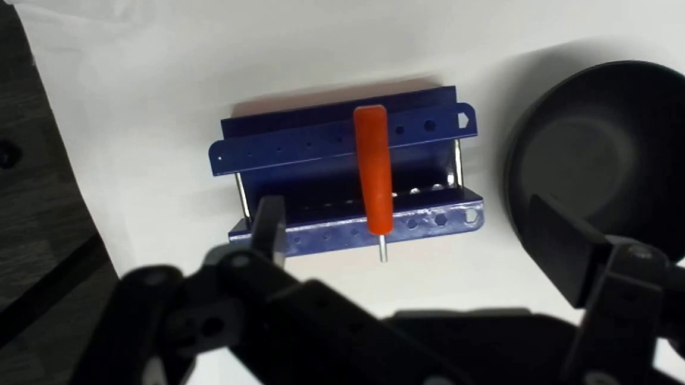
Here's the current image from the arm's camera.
measured depth of the spot at (545, 182): 0.374 m
the spot at (175, 82) distance from viewpoint: 0.378 m
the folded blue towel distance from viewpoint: no folded blue towel in this image
red handle position in the image: (375, 172)
